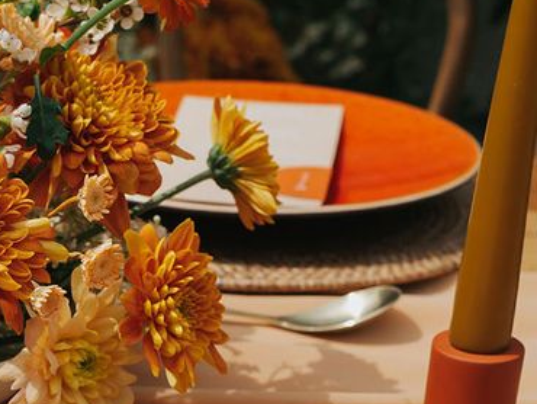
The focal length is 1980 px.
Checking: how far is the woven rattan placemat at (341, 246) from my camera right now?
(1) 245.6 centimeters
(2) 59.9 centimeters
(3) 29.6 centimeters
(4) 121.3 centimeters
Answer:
4
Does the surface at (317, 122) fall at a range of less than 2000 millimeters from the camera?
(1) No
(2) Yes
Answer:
2
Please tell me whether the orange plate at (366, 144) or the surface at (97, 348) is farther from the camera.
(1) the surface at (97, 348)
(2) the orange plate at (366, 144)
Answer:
2
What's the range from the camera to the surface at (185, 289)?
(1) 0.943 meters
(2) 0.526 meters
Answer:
1
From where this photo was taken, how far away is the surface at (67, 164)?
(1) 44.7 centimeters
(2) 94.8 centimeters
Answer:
2
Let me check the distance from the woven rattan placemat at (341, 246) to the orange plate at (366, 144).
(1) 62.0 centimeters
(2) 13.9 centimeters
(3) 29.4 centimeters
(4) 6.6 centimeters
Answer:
2
